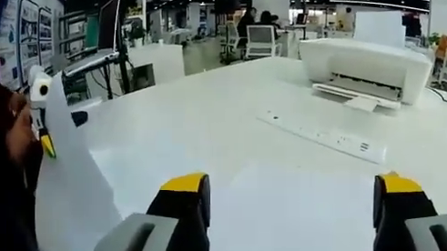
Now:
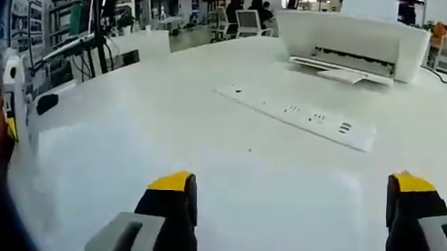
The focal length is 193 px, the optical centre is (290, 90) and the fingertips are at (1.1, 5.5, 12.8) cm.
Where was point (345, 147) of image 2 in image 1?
[365, 161]
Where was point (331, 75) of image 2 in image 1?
[354, 105]
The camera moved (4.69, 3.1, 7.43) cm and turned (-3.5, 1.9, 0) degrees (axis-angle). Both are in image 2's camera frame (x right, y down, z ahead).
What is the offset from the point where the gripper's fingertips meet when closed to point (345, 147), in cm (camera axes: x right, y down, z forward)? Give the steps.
Same point in image 1: (365, 161)
Lens distortion: too large to triangulate
Depth ≈ 21.6 cm
Right of the camera ≈ 6.5 cm
Down from the camera ≈ 6.8 cm
Offset = (right, down, depth) - fingertips = (6.5, 6.8, 21.6) - (1.1, 5.5, 12.8) = (5.4, 1.3, 8.8) cm
Would closing now pinch that exact spot? no
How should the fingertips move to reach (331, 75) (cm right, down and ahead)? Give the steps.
Same point in image 1: (354, 105)
Lens distortion: small
Without the rotation = (354, 105) rotated by (3.5, -1.9, 0) degrees = (347, 93)
Parallax in y = 93 - 75 = 18 px
Pixels from centre = 93 - 90 = 3 px
Depth = (focal length · move down - pixels from centre · move ahead) / parallax = (193 · 3.1 - 3 · 7.43) / 18 = (598.3 - 22.29) / 18 = 576.01 / 18 = 32.0 cm
Right of the camera ≈ 6.9 cm
Down from the camera ≈ -2.7 cm
Offset = (right, down, depth) - fingertips = (6.9, -2.7, 32.0) - (1.1, 5.5, 12.8) = (5.8, -8.2, 19.2) cm
Would closing now pinch that exact spot? no
